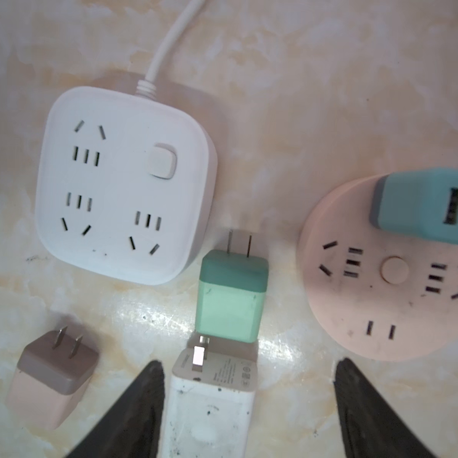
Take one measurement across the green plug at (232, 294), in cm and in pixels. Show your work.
Physical size ~ 4.0 cm
Endpoints: (198, 290), (264, 299)
Apparent size = sqrt((264 - 198)**2 + (299 - 290)**2) = 67 px
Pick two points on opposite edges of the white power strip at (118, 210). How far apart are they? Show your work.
Physical size ~ 9.7 cm
Endpoints: (104, 274), (143, 98)
Apparent size = sqrt((143 - 104)**2 + (274 - 98)**2) = 180 px
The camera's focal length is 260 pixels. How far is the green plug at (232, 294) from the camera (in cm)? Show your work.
Distance from the camera = focal length * physical size / apparent size = 260 * 4.0 / 67 = 15.5 cm
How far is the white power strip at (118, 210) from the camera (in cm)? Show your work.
Distance from the camera = focal length * physical size / apparent size = 260 * 9.7 / 180 = 14.0 cm
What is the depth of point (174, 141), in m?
0.142
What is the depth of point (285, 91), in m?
0.164
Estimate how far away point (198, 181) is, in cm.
14.4
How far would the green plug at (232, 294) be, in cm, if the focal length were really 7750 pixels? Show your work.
Distance from the camera = focal length * physical size / apparent size = 7750 * 4.0 / 67 = 462.7 cm
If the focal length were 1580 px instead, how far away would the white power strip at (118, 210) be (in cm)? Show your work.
Distance from the camera = focal length * physical size / apparent size = 1580 * 9.7 / 180 = 85.1 cm
